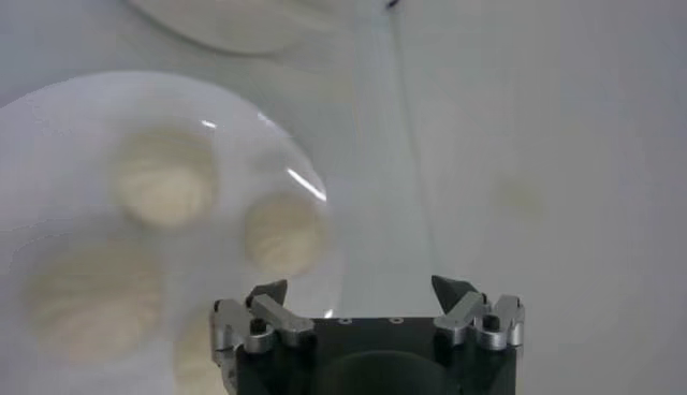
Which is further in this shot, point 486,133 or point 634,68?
point 486,133

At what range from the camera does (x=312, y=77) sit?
0.43 meters

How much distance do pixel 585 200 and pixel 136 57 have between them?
0.47 m

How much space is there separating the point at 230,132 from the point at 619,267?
0.42 m

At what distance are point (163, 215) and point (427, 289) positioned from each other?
35.4cm

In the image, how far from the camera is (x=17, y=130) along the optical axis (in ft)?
0.77

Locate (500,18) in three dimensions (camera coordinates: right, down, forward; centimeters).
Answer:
(20.1, -24.0, 46.3)

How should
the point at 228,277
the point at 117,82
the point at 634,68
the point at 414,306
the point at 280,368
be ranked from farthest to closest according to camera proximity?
1. the point at 414,306
2. the point at 634,68
3. the point at 228,277
4. the point at 117,82
5. the point at 280,368

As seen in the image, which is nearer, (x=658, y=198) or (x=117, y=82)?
(x=117, y=82)

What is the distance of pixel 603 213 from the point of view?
381 mm

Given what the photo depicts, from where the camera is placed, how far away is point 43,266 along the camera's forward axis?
24.0 cm

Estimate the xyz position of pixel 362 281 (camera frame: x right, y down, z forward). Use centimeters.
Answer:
(1.8, 9.5, 42.4)

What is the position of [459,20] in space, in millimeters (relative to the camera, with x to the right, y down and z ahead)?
(162, -260, 508)

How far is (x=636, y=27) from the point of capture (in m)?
0.36

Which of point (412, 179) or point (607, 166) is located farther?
point (412, 179)

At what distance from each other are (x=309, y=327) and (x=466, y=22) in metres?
0.50

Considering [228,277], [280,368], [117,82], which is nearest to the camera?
[280,368]

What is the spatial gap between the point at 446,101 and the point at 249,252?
0.36 meters

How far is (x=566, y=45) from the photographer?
408 mm

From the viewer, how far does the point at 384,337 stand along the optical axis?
0.496 feet

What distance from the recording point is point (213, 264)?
31.5 cm

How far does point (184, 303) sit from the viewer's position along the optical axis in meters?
0.29

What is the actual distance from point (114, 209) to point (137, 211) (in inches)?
0.64
